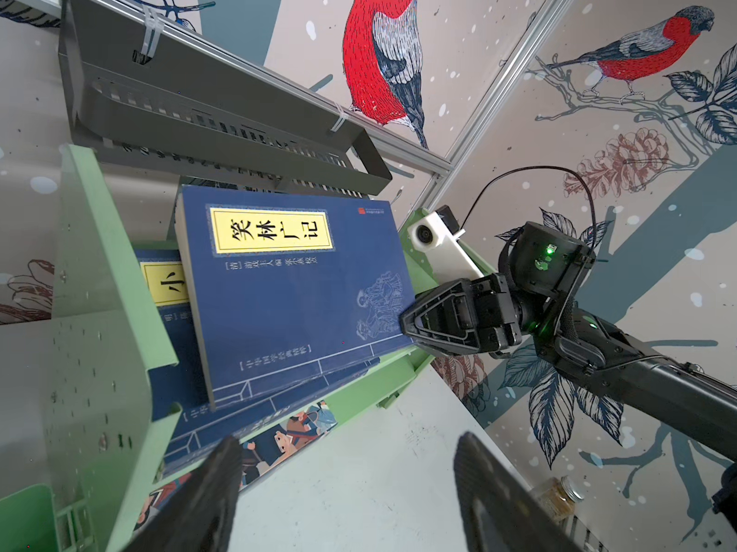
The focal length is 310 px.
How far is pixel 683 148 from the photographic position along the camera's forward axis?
0.60m

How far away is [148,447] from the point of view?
12.9 centimetres

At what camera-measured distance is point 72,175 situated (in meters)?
0.18

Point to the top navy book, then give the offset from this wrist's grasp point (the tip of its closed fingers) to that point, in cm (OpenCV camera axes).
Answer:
(289, 296), offset (-4.6, -3.7, 11.2)

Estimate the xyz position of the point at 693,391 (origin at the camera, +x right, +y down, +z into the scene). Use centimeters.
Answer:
(30.2, 10.1, 31.6)

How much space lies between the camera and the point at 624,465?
2.266ft

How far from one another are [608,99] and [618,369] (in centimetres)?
59.1

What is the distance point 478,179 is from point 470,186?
26mm

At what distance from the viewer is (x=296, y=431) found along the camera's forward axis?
36.2 cm

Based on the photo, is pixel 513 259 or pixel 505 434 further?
pixel 505 434

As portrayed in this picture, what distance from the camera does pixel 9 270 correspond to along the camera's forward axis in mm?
381

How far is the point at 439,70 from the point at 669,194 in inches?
19.12

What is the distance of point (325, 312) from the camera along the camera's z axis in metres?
0.22

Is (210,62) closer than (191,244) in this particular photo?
No

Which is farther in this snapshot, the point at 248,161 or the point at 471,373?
the point at 471,373

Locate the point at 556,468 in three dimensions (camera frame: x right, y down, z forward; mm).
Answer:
(436, 422, 771)

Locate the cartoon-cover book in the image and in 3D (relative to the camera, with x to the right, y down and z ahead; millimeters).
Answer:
(289, 432), at (-93, 168, 356)

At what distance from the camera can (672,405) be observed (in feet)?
1.06

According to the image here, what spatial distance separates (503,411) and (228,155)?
2.775ft
